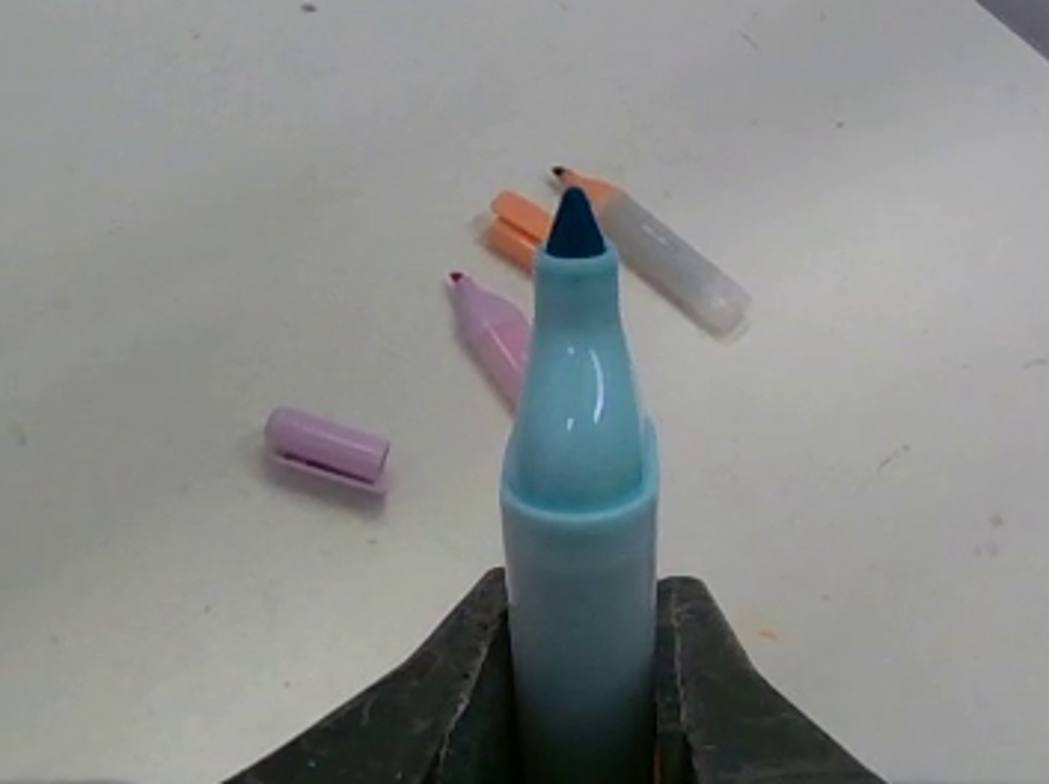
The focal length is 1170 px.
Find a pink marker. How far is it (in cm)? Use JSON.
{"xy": [494, 328], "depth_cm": 44.8}
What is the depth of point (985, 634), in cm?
45.8
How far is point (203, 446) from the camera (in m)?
0.391
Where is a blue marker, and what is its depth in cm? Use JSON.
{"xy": [580, 458], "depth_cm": 9.9}
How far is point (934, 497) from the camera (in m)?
0.487
